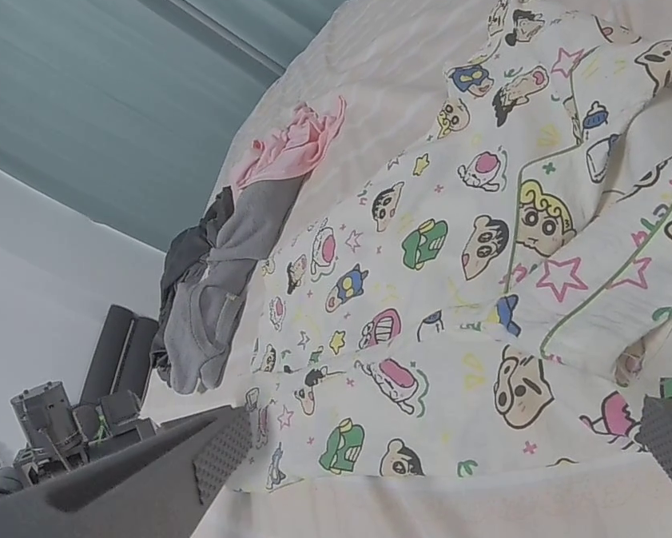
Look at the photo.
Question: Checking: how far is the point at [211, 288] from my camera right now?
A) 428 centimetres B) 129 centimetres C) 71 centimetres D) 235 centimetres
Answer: C) 71 centimetres

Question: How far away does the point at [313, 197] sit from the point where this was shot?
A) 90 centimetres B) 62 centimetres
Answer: B) 62 centimetres

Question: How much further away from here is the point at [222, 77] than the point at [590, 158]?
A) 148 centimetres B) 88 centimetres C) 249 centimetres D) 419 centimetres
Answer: A) 148 centimetres

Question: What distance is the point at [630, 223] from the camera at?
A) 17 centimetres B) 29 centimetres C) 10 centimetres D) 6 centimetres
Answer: A) 17 centimetres

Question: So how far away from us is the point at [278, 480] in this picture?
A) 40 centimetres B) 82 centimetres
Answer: A) 40 centimetres

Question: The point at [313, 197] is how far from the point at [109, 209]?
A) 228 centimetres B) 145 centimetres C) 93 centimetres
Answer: A) 228 centimetres

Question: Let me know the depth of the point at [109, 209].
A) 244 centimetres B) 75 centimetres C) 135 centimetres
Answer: A) 244 centimetres

